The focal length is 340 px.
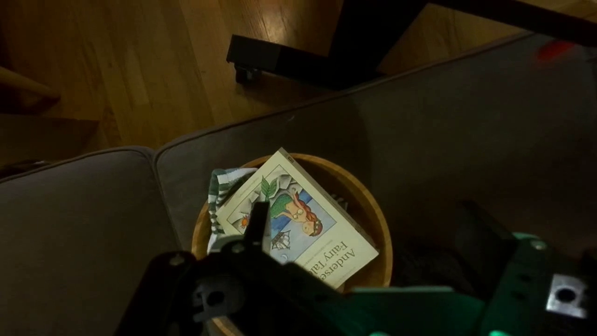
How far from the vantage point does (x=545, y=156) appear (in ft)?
1.961

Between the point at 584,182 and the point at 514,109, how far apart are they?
0.580ft

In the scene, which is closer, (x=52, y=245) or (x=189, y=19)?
(x=52, y=245)

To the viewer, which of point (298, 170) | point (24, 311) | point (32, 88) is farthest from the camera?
point (32, 88)

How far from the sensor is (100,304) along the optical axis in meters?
0.604

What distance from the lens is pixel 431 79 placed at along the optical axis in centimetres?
60.2

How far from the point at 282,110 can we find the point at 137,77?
0.664 m

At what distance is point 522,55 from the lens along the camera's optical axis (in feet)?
1.965

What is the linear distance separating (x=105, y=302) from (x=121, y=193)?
19.2 centimetres

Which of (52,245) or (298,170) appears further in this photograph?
(52,245)

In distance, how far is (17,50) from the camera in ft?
3.479

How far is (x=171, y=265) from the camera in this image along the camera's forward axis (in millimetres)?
104

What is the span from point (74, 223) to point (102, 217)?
0.047 meters

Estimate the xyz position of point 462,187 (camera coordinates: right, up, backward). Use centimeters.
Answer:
(28.3, -3.1, -59.6)

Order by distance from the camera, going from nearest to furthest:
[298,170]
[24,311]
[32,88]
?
[298,170] → [24,311] → [32,88]

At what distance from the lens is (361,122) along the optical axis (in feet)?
1.980

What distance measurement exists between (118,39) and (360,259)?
1008 mm

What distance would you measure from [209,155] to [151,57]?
0.612 m

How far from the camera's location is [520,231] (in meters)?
0.597

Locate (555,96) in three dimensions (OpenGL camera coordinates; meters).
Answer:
(0.445, 0.128, -0.597)

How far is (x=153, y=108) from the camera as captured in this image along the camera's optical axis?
3.457 ft

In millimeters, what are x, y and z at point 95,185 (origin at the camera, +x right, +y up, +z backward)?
(-367, -27, -616)
